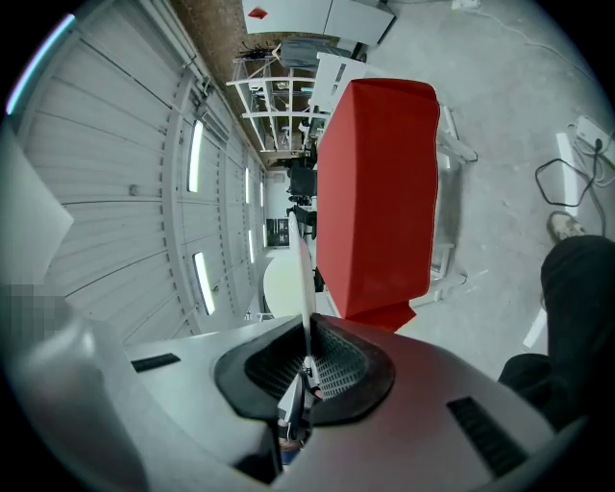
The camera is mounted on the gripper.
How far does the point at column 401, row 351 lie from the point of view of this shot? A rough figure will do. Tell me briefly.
The camera is 0.06 metres from the point at column 401, row 351.
